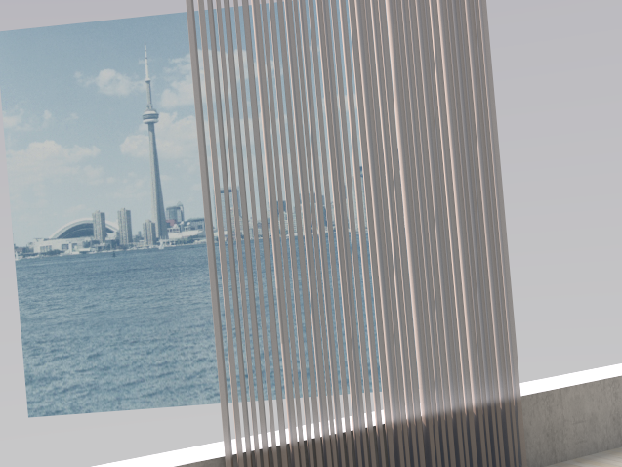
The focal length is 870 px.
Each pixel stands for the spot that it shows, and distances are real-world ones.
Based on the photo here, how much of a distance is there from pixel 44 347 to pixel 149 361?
4071mm

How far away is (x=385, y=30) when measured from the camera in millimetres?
2768

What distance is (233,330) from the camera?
32138 mm

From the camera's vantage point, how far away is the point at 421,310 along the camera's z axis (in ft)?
9.12

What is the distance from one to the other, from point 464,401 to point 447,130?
0.89 metres

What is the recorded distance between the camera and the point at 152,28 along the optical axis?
3222 cm

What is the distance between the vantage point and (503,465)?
2.92m

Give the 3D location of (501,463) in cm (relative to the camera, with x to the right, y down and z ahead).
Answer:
(63, 76, 292)

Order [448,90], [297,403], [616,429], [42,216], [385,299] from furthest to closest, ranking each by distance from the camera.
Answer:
[42,216], [616,429], [448,90], [385,299], [297,403]

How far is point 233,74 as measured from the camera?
248 centimetres

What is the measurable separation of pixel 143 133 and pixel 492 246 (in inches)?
1192

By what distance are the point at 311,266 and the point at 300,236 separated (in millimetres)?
94

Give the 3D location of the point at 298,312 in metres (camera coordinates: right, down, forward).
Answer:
(-0.04, 0.23, 2.56)

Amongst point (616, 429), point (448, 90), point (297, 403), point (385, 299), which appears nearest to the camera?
point (297, 403)

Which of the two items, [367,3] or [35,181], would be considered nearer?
[367,3]

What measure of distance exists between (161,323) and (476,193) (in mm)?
30032

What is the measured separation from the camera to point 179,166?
3218 centimetres

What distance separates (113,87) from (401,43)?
30756mm

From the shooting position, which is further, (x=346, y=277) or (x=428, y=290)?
(x=428, y=290)

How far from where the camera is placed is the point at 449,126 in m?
2.93

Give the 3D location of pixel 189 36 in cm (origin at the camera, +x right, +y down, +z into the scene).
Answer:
(-34, -55, 243)

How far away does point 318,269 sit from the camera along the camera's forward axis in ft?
8.53

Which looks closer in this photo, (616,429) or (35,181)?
(616,429)
